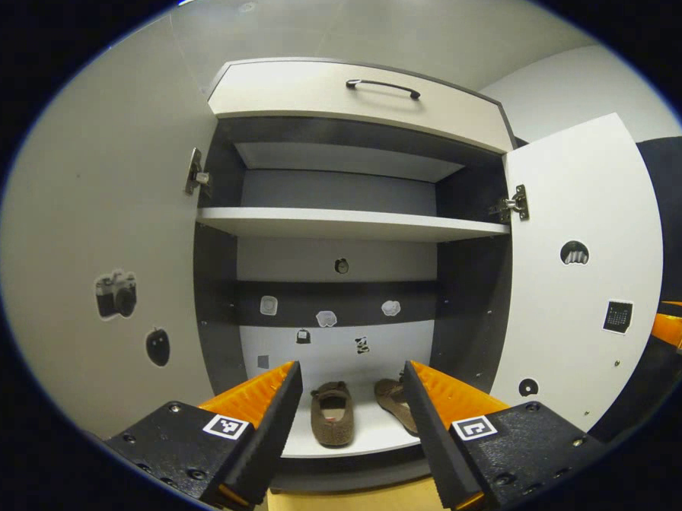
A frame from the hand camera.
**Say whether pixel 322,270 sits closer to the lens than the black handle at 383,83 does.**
No.

